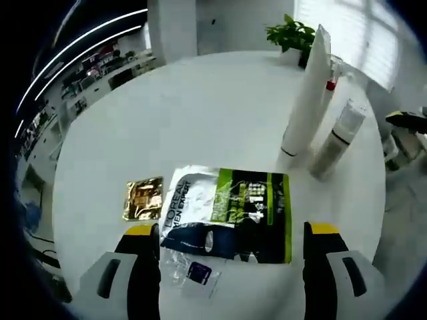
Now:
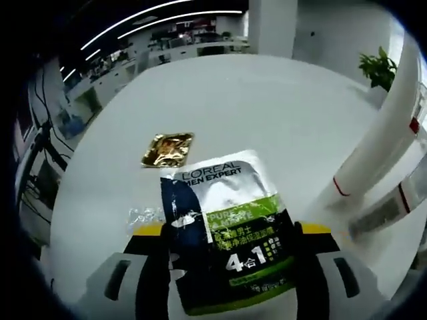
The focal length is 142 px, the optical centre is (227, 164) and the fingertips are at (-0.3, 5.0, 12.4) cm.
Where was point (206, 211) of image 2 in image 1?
[208, 220]
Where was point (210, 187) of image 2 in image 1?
[189, 209]
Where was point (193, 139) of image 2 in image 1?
[162, 183]
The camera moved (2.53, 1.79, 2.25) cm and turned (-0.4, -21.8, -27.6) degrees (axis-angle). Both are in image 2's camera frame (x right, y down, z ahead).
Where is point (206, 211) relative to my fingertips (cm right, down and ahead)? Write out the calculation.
Match in image 1: (208, 220)
Lens distortion: too large to triangulate
Depth ≈ 12.8 cm
Right of the camera ≈ -2.0 cm
Down from the camera ≈ 4.4 cm
From the fingertips = (right, down, depth) − fingertips = (-2.0, 4.4, 12.8) − (-0.3, 5.0, 12.4) = (-1.7, -0.6, 0.4) cm
Is that point where the fingertips would close? yes
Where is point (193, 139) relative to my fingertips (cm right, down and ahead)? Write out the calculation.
Match in image 1: (162, 183)
Lens distortion: too large to triangulate
Depth ≈ 19.6 cm
Right of the camera ≈ -4.9 cm
Down from the camera ≈ -3.6 cm
From the fingertips = (right, down, depth) − fingertips = (-4.9, -3.6, 19.6) − (-0.3, 5.0, 12.4) = (-4.6, -8.6, 7.2) cm
Is that point where the fingertips would close? no
